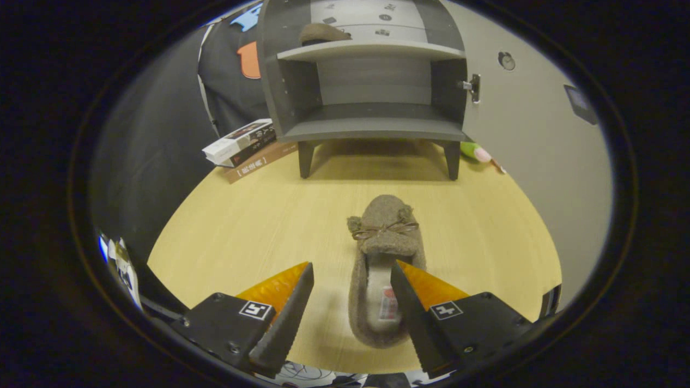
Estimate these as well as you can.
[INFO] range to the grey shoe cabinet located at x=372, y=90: 44.7 centimetres
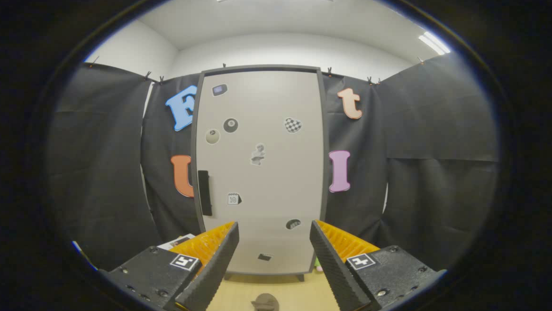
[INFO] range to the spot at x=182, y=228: 82.8 centimetres
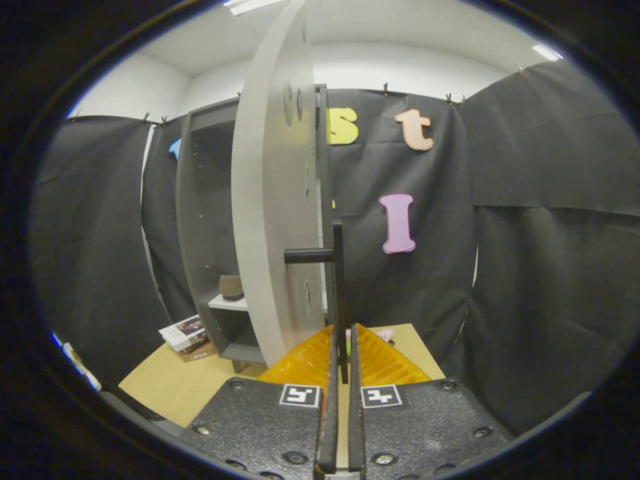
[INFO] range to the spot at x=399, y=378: 6.7 centimetres
